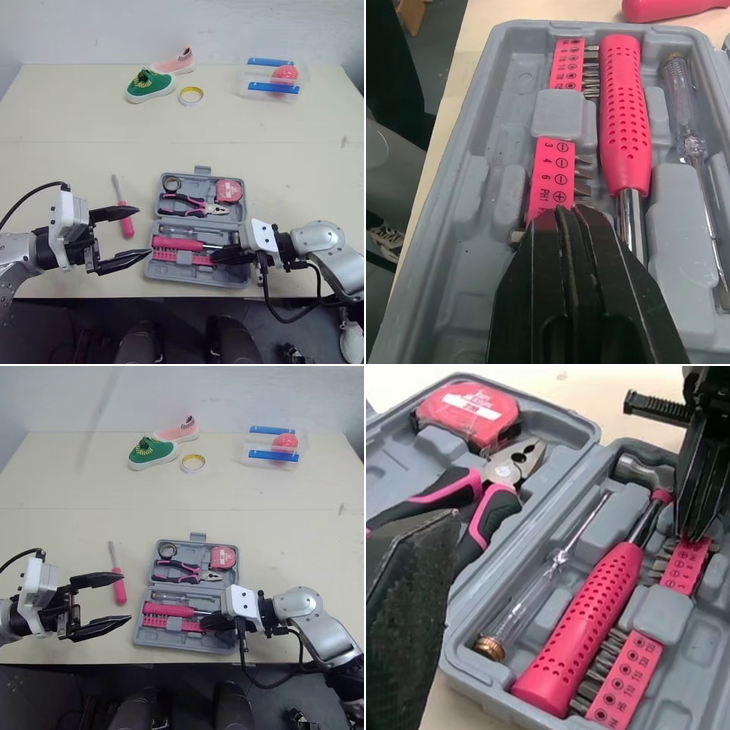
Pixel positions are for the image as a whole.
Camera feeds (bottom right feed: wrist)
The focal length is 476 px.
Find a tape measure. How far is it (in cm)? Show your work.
Position in the image: (472, 405)
Endpoints: (424, 399), (512, 426)
Span in pixels = √((512 − 424)² + (426 − 399)²) = 92 px
True span ≈ 6.3 cm
Depth = focal length × true span / span in pixels = 476 × 6.3 / 92 = 32.6 cm
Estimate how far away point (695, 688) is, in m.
0.204
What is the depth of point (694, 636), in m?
0.224
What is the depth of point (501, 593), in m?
0.224
